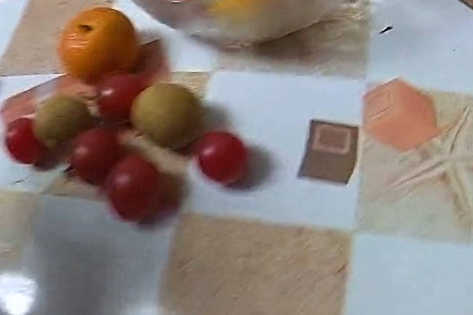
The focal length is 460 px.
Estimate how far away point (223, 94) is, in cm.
18.8
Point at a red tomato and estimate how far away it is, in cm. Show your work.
Position in the image: (222, 158)
Endpoints: (221, 131), (221, 183)
Size in the image = 183 - 131 = 52 px
Actual size: about 1.8 cm
Distance = focal length * actual size / size in the image = 460 * 1.8 / 52 = 15.9 cm
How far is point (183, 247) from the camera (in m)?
0.170
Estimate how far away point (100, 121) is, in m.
0.187
